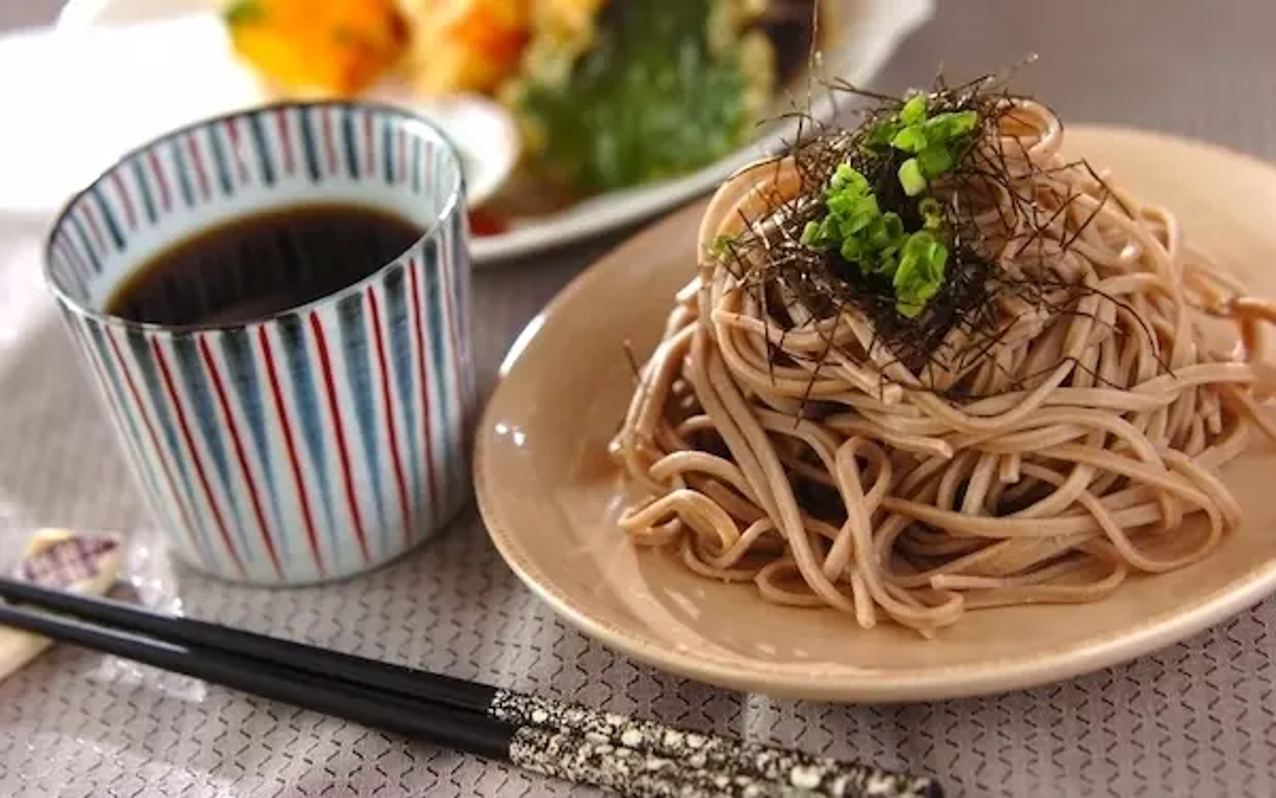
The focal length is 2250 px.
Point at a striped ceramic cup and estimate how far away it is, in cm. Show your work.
Position in the image: (292, 379)
Opposite edges: (241, 115), (326, 575)
Size in the image = sqrt((326 - 241)**2 + (575 - 115)**2) = 468 px
Real size ~ 8.7 cm
Distance from the camera = focal length * real size / size in the image = 2250 * 8.7 / 468 = 41.8 cm
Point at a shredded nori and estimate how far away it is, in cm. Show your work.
Position in the image: (966, 241)
Opposite edges: (719, 245), (1149, 330)
Size in the image = sqrt((1149 - 719)**2 + (330 - 245)**2) = 438 px
Real size ~ 7.7 cm
Distance from the camera = focal length * real size / size in the image = 2250 * 7.7 / 438 = 39.6 cm
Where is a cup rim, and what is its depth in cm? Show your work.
Position in the image: (241, 113)
Opposite edges: (41, 271), (458, 156)
Size in the image = sqrt((458 - 41)**2 + (271 - 156)**2) = 433 px
Real size ~ 8.1 cm
Distance from the camera = focal length * real size / size in the image = 2250 * 8.1 / 433 = 42.1 cm
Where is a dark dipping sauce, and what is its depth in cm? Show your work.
Position in the image: (262, 264)
Opposite edges: (107, 307), (420, 226)
Size in the image = sqrt((420 - 107)**2 + (307 - 226)**2) = 323 px
Real size ~ 6.3 cm
Distance from the camera = focal length * real size / size in the image = 2250 * 6.3 / 323 = 43.9 cm
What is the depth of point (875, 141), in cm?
39.3
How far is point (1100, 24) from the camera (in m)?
0.566
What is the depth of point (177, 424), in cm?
40.4
